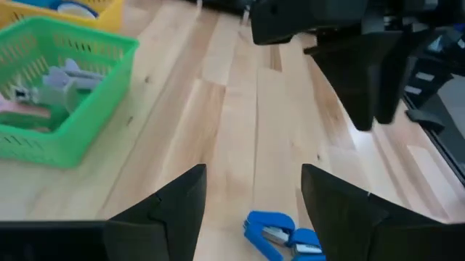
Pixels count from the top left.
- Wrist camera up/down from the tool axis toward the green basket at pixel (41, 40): up
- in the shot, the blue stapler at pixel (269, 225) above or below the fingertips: below
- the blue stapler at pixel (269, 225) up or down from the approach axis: down
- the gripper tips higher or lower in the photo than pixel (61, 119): lower
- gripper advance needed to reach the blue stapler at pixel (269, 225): 5cm
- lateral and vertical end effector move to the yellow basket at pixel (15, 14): left: 25cm and up: 9cm
